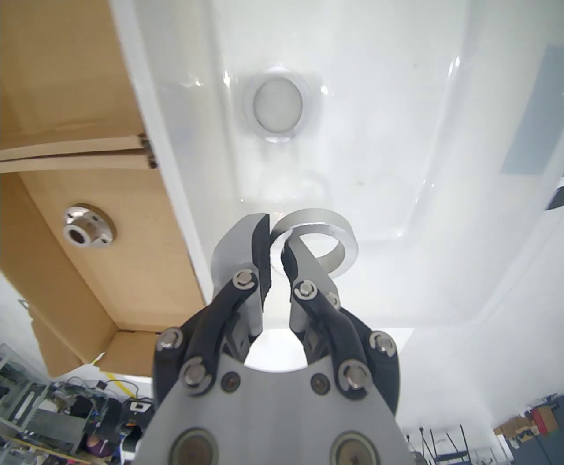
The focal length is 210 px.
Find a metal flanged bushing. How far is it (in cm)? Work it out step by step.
Position in the image: (87, 226)
Edges: (89, 205), (89, 246)
Apparent span = 246 - 205 = 41 px
True span ~ 4.4 cm
Depth = focal length * true span / apparent span = 210 * 4.4 / 41 = 22.5 cm
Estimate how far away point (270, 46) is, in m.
0.14
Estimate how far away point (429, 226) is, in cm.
21.0
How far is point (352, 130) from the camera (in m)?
0.17
